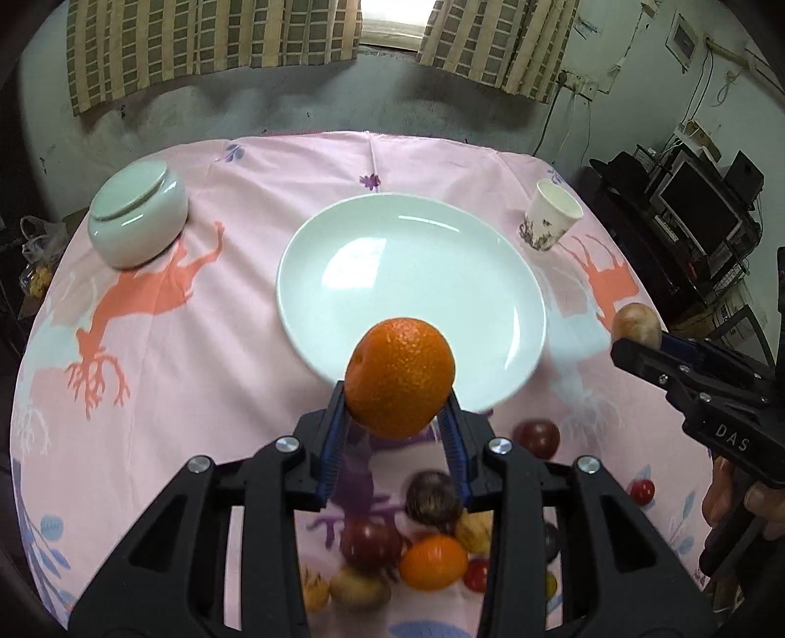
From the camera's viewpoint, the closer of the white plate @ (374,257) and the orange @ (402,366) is the orange.
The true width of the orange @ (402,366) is 0.036 m.
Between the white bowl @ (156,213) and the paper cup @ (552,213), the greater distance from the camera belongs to the paper cup.
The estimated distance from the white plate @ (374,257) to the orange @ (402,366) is 0.229 m.
